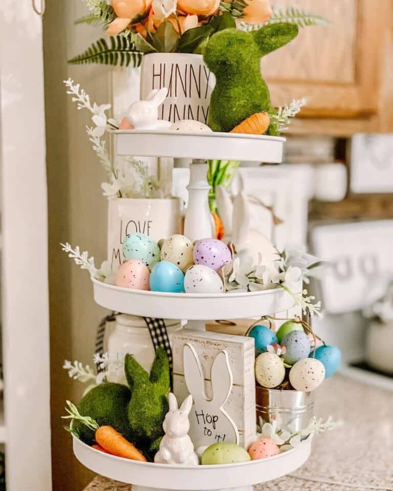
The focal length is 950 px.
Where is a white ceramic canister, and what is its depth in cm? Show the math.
Pixel: (136, 338)
Opposite edges: (107, 339), (181, 328)
Apparent size = √((181 − 107)² + (339 − 328)²) = 75 px
Real size ≈ 10.9 cm
Depth = focal length × real size / apparent size = 950 × 10.9 / 75 = 138.1 cm
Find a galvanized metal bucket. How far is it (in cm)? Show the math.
Pixel: (285, 407)
Opposite edges: (256, 402), (313, 412)
Apparent size = √((313 − 256)² + (412 − 402)²) = 58 px
Real size ≈ 7.7 cm
Depth = focal length × real size / apparent size = 950 × 7.7 / 58 = 126.1 cm
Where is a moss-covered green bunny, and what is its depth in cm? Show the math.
Pixel: (148, 399)
Opposite edges: (146, 452), (157, 349)
Apparent size = √((157 − 146)² + (452 − 349)²) = 104 px
Real size ≈ 13.3 cm
Depth = focal length × real size / apparent size = 950 × 13.3 / 104 = 121.5 cm
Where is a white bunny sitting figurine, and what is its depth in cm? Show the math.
Pixel: (177, 435)
Opposite edges: (174, 394), (176, 463)
Apparent size = √((176 − 174)² + (463 − 394)²) = 69 px
Real size ≈ 8.5 cm
Depth = focal length × real size / apparent size = 950 × 8.5 / 69 = 117.0 cm
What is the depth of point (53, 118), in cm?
158.4
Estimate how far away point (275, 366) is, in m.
1.23
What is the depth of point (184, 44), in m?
1.25
